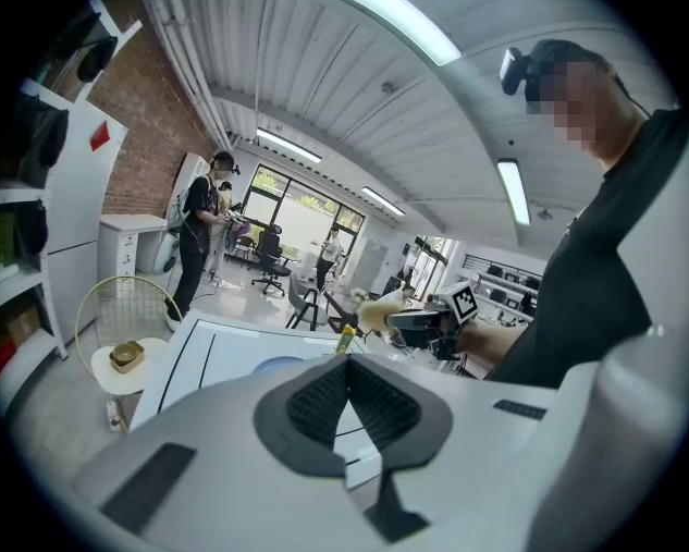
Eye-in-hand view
Could you work out the distance between the plate at (274, 364) and the spot at (339, 307) in millimetres? Roughly is fine. Just the number.
1243
How much is the distance from the spot at (347, 424) to the spot at (212, 346) in millimetres? Roughly is fine. Just the number.
459
Is it the spot at (224, 358) or the spot at (390, 144) that's closer to the camera?
spot at (224, 358)
